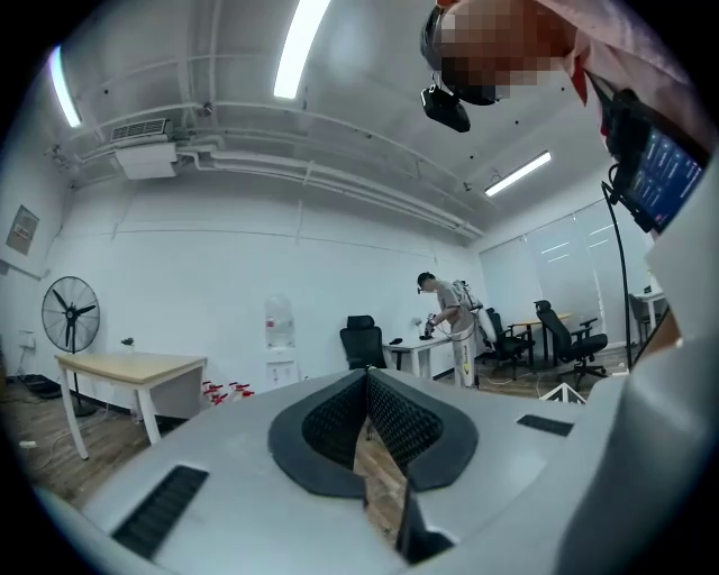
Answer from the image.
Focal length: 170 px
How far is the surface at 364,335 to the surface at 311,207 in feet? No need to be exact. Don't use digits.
Six feet

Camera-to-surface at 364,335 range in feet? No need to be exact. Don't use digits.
Six feet

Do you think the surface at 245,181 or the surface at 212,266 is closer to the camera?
The surface at 212,266

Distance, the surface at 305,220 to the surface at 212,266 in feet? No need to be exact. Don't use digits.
Four feet

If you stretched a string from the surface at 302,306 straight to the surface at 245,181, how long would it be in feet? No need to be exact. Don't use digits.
Six feet

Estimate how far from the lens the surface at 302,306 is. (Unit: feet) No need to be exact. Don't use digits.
Six feet

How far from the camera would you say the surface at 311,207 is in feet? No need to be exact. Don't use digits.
Seven feet

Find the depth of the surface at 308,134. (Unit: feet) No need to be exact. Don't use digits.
Six feet

